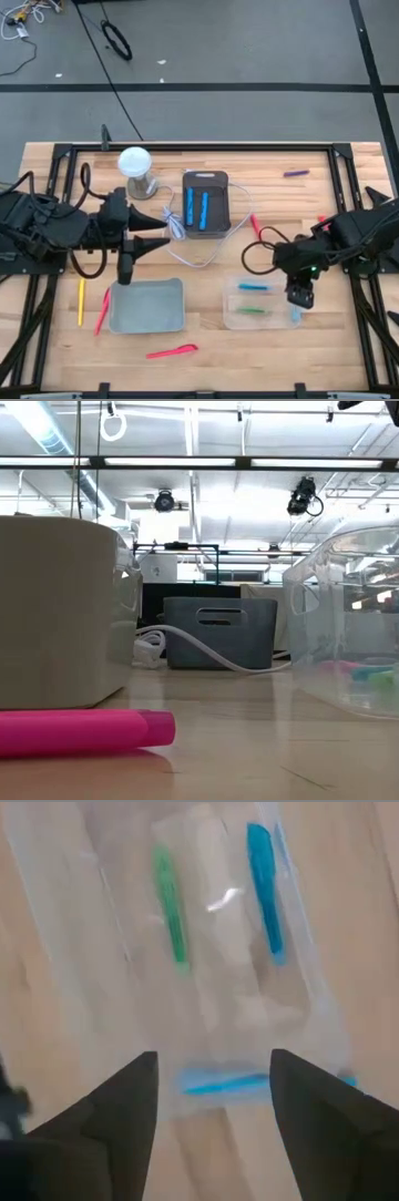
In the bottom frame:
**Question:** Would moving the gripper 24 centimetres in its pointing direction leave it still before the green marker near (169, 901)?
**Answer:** no

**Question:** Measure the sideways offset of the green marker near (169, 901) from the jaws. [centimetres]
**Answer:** left by 2.0 centimetres

